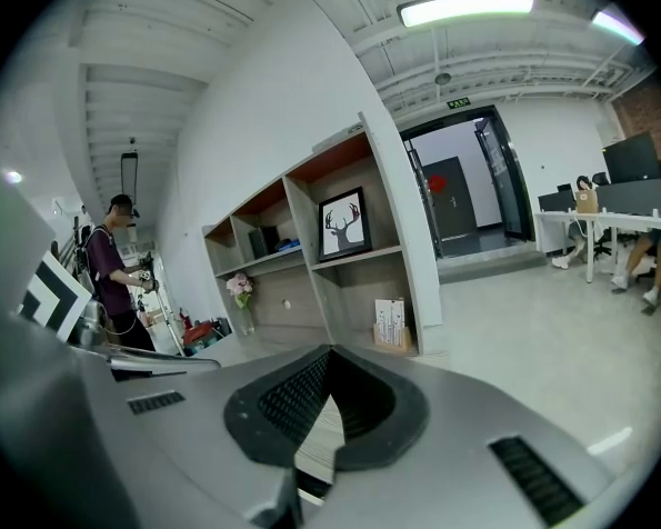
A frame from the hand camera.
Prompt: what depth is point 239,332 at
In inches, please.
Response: around 31.4 in

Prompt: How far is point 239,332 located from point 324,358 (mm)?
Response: around 906 mm

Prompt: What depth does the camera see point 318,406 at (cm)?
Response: around 8.5 cm

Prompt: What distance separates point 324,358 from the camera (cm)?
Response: around 9.4 cm

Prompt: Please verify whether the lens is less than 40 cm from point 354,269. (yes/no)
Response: no

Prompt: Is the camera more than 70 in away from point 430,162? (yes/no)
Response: yes

